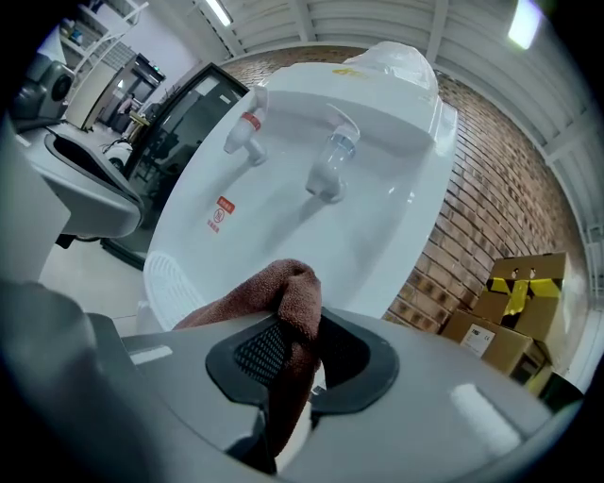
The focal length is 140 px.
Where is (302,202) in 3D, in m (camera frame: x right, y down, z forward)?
(-0.002, -0.037, 0.145)

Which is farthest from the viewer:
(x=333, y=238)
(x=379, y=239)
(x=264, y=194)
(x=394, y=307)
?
(x=394, y=307)

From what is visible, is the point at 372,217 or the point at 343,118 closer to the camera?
the point at 343,118

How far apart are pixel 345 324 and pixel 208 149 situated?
25.3 cm

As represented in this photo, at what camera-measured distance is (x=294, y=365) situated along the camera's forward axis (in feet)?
0.255

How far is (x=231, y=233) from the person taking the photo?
6.28 inches

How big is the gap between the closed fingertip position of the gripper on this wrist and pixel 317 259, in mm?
45

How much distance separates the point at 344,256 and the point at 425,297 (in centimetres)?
53.8

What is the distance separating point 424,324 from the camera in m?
0.392

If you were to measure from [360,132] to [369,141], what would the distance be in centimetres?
1.4

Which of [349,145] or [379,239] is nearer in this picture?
[349,145]

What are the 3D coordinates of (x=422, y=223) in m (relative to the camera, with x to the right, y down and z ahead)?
(0.089, -0.011, 0.089)

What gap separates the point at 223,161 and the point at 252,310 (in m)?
0.200

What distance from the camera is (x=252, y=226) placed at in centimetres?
15.4

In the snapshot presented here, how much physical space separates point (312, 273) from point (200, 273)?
15.7 cm

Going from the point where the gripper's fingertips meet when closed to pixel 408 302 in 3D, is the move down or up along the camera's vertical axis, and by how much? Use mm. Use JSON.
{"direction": "down", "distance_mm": 182}

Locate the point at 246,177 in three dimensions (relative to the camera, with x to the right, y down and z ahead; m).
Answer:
(-0.073, -0.076, 0.167)

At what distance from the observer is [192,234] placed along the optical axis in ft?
0.573

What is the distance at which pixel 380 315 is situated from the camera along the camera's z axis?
8.9 cm

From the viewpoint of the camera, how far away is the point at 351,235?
0.418ft

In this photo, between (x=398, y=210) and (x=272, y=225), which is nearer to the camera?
(x=398, y=210)

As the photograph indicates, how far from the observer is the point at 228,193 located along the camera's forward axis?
17.0cm

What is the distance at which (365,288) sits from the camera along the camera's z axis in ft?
0.311

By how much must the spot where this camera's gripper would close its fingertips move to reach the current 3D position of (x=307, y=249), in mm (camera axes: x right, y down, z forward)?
(10, -42, 30)

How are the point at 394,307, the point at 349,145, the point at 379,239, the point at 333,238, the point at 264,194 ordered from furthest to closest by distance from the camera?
the point at 394,307
the point at 264,194
the point at 333,238
the point at 379,239
the point at 349,145

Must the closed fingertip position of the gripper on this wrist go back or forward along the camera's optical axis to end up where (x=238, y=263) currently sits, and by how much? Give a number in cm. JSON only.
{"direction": "forward", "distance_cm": 4.5}

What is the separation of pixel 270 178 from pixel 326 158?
0.088m
